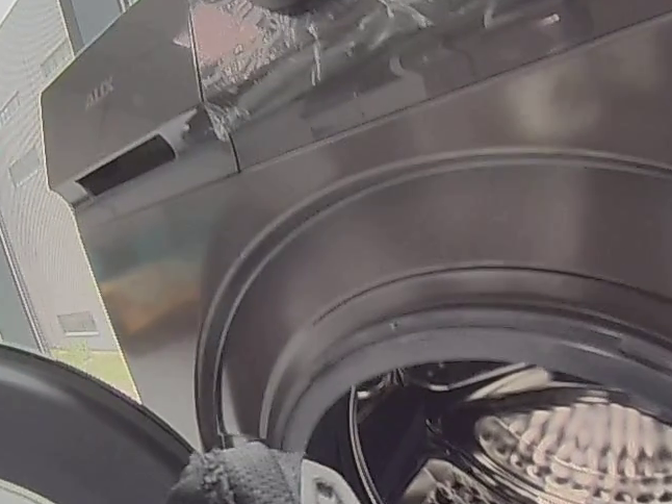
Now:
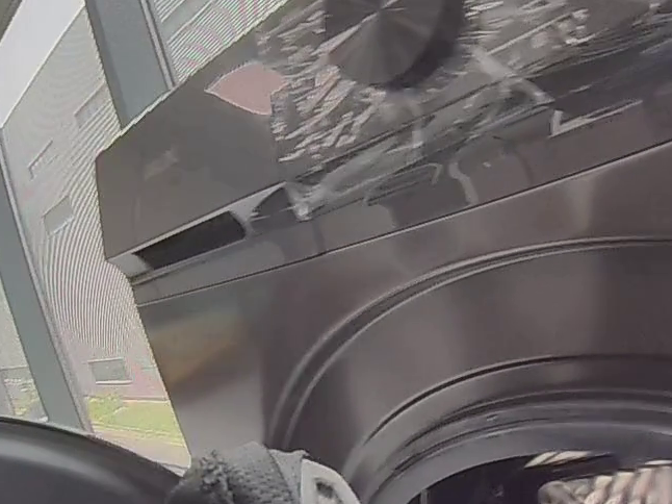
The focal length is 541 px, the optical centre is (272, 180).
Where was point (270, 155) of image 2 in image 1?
[194, 81]
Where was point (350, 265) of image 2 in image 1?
[269, 180]
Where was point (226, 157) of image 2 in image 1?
[156, 85]
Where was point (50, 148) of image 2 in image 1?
[16, 99]
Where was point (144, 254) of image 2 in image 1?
[85, 181]
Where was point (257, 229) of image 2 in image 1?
[184, 150]
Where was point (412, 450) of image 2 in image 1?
[324, 359]
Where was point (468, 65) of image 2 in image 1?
out of view
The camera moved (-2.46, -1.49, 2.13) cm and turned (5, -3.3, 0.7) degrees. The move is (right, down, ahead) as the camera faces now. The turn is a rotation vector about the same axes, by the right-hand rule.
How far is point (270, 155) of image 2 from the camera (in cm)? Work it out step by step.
In image 1: (194, 81)
Lens distortion: small
Corrected for the turn = (194, 81) rotated by (-5, 3.3, -0.7) degrees = (225, 130)
Shift in x = 225 - 270 = -45 px
Pixels from centre = 225 - 272 = -47 px
Depth = (focal length * move right - pixels from centre * move ahead) / shift = (541 * (-2.46) - (-47) * 2.13) / (-45) = (-1330.86 - (-100.11)) / (-45) = -1230.75 / (-45) = 27.4 cm
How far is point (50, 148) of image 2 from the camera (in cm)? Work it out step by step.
In image 1: (16, 99)
Lens distortion: too large to triangulate
Depth ~ 209.5 cm
